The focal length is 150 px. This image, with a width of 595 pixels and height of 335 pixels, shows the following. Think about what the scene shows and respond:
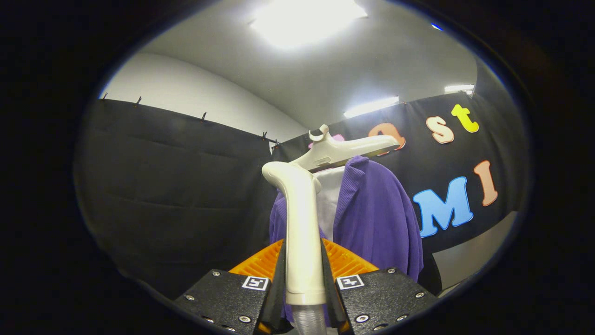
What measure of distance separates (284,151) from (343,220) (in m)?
1.05

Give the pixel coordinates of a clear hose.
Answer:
[307,321]

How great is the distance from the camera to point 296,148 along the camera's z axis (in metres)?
1.21

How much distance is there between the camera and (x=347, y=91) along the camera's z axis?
2.22m

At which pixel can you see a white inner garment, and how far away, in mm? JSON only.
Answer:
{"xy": [331, 195], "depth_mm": 333}

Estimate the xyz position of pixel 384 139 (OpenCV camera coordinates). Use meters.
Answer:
(0.201, -0.096, 0.327)

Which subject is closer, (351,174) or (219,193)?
(351,174)

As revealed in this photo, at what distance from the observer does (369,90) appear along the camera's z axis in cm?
210.7

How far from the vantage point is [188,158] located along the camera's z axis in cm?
70.3

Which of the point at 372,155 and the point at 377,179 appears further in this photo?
the point at 372,155

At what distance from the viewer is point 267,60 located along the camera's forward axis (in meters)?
1.56

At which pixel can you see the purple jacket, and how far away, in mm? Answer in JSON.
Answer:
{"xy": [374, 218], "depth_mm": 257}

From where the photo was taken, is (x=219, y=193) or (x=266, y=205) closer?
(x=219, y=193)

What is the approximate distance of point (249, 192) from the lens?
951 millimetres

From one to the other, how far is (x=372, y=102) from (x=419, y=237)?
2979 mm

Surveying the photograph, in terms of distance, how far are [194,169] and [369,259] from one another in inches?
35.83

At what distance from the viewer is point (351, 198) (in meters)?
0.28

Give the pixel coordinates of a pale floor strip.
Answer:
[474, 260]

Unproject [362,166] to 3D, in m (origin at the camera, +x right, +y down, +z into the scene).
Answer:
(0.127, -0.016, 0.306)

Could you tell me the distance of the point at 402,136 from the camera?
790 millimetres

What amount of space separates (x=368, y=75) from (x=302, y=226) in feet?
8.85
